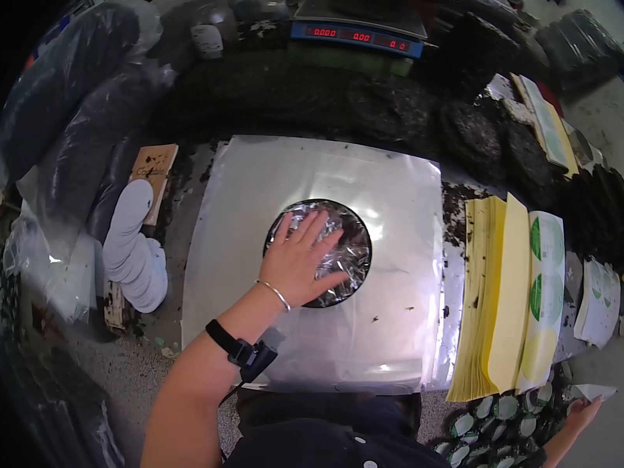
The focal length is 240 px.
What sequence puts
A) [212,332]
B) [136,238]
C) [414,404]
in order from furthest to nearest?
[136,238] → [414,404] → [212,332]

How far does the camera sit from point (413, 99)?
0.47 meters

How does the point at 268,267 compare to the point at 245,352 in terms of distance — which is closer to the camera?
the point at 245,352

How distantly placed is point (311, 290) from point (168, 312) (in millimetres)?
333

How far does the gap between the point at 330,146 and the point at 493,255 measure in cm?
44.8

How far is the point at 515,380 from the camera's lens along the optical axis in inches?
14.40

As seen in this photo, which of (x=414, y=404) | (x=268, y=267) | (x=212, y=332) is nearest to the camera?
(x=212, y=332)

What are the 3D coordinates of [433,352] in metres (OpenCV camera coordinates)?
(0.244, 0.247, 0.407)

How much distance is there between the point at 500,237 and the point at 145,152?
90.8 cm

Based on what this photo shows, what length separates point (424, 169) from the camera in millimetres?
498

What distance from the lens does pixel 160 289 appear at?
423 millimetres

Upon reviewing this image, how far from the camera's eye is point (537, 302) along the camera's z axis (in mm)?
389

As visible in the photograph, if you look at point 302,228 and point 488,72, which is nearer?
point 302,228

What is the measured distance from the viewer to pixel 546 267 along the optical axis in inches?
15.83

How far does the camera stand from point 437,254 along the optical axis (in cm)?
46.2

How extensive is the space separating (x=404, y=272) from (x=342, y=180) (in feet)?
0.75

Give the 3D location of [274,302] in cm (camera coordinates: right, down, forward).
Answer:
(-5.4, 9.5, 32.8)

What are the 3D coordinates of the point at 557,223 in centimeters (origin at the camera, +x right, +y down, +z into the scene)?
(70.4, -4.4, 42.2)

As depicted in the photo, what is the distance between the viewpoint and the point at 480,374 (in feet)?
1.19

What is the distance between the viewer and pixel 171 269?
17.75 inches

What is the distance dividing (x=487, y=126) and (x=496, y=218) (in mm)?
275

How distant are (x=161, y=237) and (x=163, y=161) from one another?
187 millimetres

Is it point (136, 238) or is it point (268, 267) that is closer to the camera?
point (268, 267)
